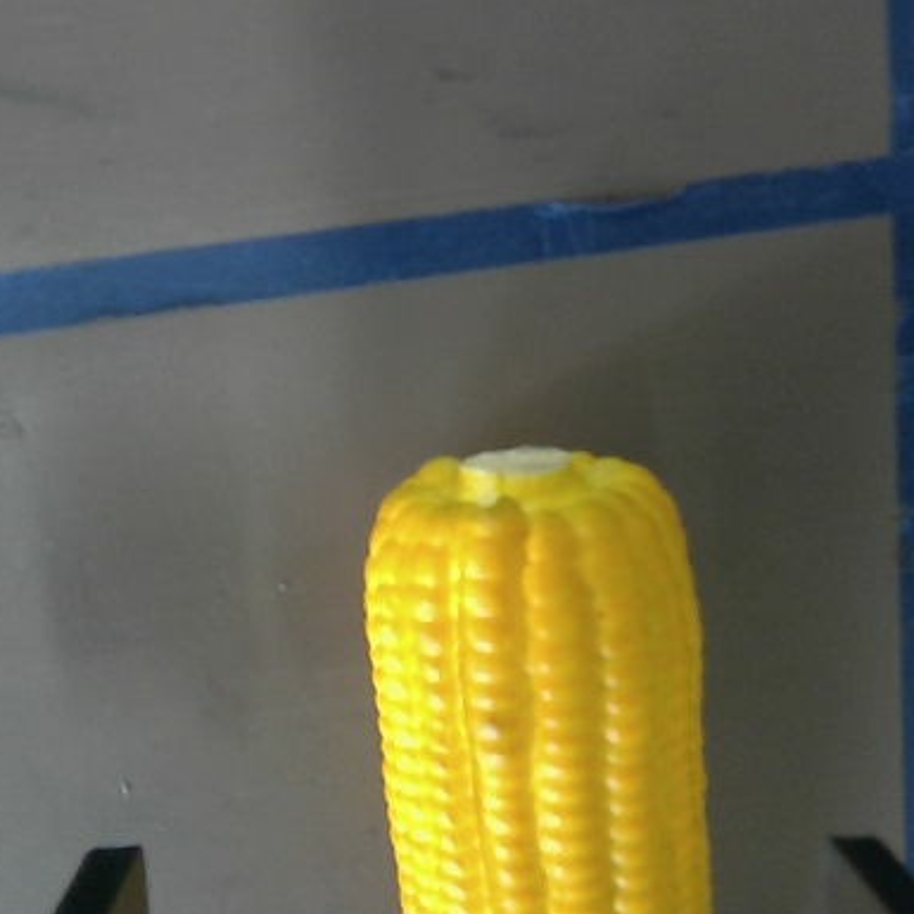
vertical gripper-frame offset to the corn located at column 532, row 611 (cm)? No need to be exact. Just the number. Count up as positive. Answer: +4
